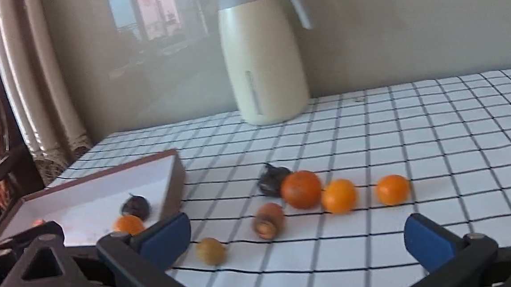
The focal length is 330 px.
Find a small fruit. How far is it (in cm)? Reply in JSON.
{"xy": [211, 251], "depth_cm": 29.0}
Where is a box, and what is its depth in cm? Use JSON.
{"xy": [171, 186], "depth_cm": 38.6}
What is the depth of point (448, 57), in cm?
59.3
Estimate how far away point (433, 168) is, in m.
0.36
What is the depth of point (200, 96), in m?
0.72
